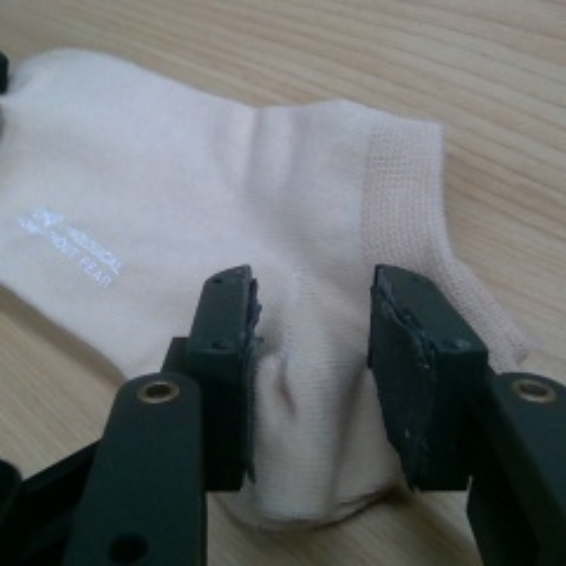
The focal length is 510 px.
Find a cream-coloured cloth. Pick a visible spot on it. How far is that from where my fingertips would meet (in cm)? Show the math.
Where the fingertips would meet: at (313, 312), depth: about 11.2 cm
Cream-coloured cloth: at (149, 185), depth: about 13.2 cm
Ahead = object depth - fingertip depth = 13.2 - 11.2 = 2.0 cm
Right of the fingertips: about -4.0 cm
Down from the fingertips: about -3.2 cm
Total distance = sqrt(ahead^2 + right^2 + down^2) = sqrt(2.0^2 + (-4.0)^2 + (-3.2)^2) = 5.5 cm
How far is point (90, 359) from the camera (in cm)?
11.7
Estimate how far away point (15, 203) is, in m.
0.144
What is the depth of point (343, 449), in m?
0.085
